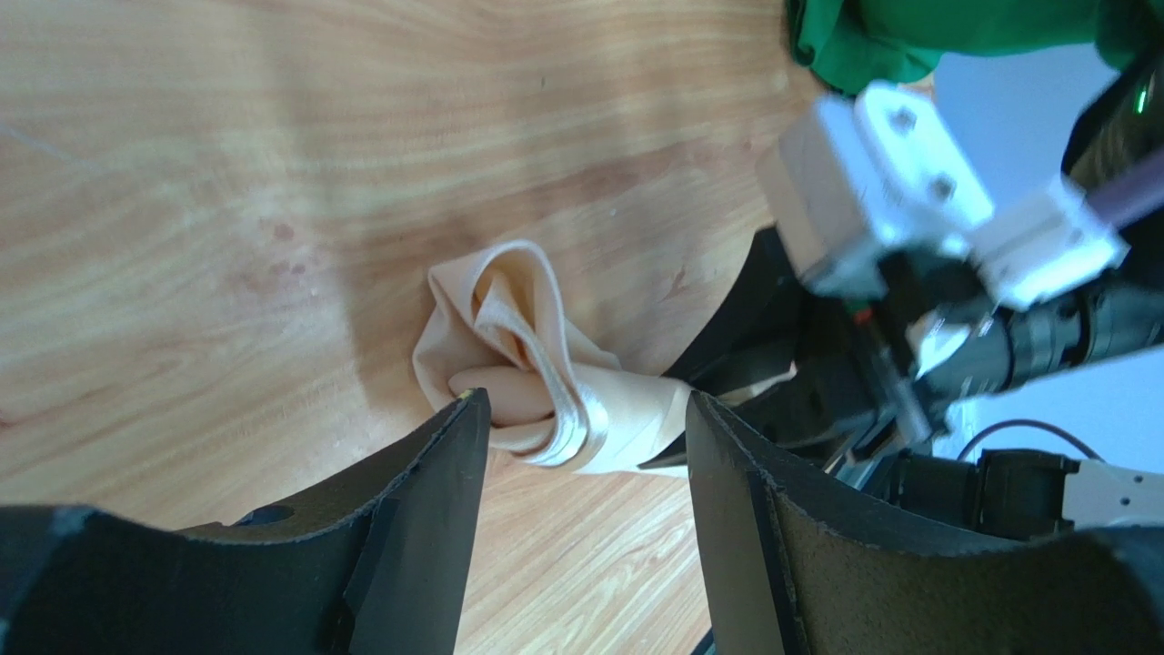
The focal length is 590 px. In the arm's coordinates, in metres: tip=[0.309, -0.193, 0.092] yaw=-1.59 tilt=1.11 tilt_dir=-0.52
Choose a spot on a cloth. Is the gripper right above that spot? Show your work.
Cloth: pixel (587, 417)
Spot straight below the gripper: (429, 389)
Gap right in the picture ~ 0.028 m
Gap up in the picture ~ -0.006 m
Picture right, in the arm's axes = (cos(yaw), sin(yaw)) = (cos(-1.59), sin(-1.59)) = (-0.019, -1.000)
Picture up, in the arm's axes = (-sin(yaw), cos(yaw)) = (1.000, -0.019)
Move = gap right * picture right + gap up * picture up = 0.028 * (-0.019, -1.000) + (-0.006) * (1.000, -0.019) = (-0.007, -0.028) m
Goal = tip + move = (0.309, -0.193) + (-0.007, -0.028) = (0.302, -0.221) m
Length of the move = sqrt((-0.007)**2 + (-0.028)**2) = 0.029 m
Lined up (within 0.02 m)? 0.029 >= 0.02, so no
